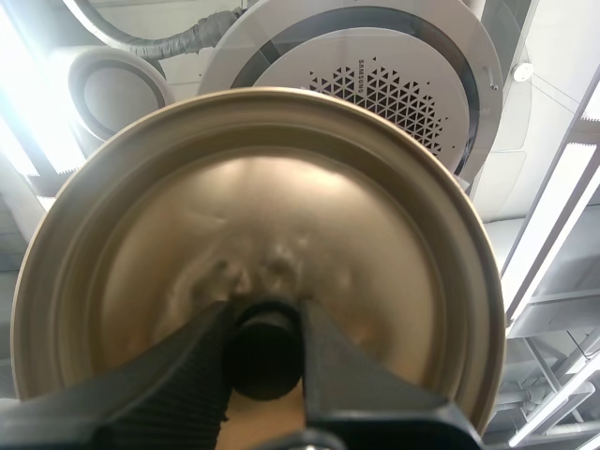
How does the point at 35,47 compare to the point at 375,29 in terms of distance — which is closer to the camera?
the point at 375,29

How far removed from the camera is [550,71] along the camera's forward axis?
4.042 ft

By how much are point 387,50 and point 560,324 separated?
1.460 metres

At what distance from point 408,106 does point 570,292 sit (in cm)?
114.1

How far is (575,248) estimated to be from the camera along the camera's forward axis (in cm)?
134.2

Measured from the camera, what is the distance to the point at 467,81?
95.3cm

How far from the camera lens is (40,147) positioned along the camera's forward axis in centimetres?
115.4

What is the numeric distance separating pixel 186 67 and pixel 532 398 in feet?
11.244

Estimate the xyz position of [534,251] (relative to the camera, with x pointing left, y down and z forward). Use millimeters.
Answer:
(-721, 88, 1142)

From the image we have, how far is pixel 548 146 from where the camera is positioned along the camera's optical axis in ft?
4.466

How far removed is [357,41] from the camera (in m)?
0.862

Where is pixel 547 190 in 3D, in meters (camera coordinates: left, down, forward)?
(-0.685, -0.095, 1.030)

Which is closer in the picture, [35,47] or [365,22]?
[365,22]

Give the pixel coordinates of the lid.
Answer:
(254, 207)

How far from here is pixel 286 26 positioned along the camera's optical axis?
87.1cm

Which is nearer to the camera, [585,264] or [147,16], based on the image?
[147,16]

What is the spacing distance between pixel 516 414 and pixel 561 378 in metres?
0.727

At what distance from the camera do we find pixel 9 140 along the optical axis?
3.734ft
